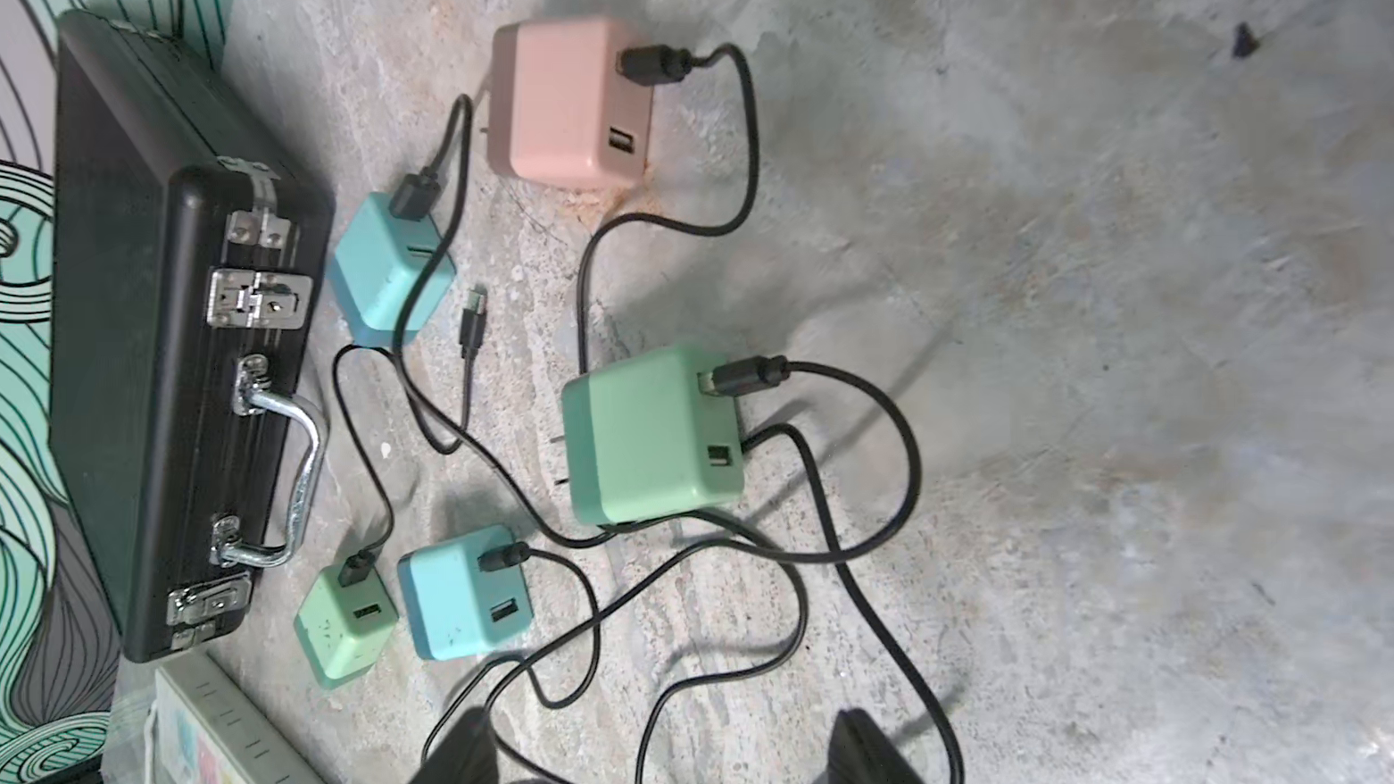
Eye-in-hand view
(1) Any idea how wide the blue square socket block at (468,606) is?
Solution: 4.8 centimetres.
(2) How far is the blue square socket block at (468,606) from the green charger at (652,432)?
Solution: 10.9 centimetres.
(3) Is the width of the green charger at (652,432) above 10 centimetres?
Solution: Nope.
